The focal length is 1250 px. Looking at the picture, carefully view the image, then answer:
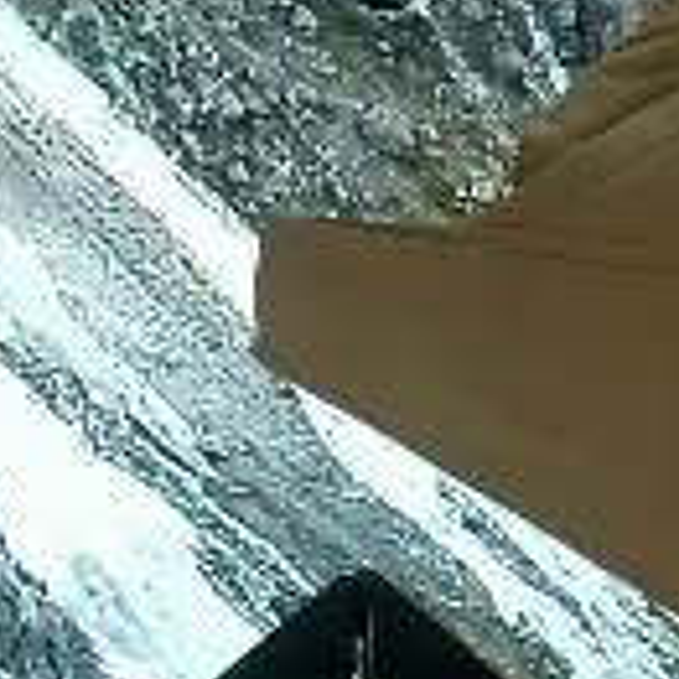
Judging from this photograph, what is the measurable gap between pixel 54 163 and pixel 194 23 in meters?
0.069

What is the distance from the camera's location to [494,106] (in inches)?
17.61

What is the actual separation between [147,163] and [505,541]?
0.589 feet

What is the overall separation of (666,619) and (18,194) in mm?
267

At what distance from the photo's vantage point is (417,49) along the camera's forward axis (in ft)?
1.463

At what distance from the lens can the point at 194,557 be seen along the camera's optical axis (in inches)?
16.37

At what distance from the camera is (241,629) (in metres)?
0.414

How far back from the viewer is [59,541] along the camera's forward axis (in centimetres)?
41.0

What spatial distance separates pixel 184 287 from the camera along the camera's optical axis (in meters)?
0.427

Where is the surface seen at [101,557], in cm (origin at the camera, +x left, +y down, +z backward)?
(7.9, 7.3, -41.1)

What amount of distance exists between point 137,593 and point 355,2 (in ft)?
0.718

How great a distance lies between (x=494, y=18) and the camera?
45.1 centimetres

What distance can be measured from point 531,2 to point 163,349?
0.181m

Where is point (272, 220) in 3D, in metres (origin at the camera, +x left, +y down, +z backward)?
(0.022, -0.038, -0.402)

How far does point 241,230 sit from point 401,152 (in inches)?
2.48

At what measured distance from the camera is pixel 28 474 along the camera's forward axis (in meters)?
0.411

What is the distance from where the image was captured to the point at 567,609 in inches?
16.89

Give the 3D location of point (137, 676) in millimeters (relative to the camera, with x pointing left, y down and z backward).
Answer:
(67, 112, -407)
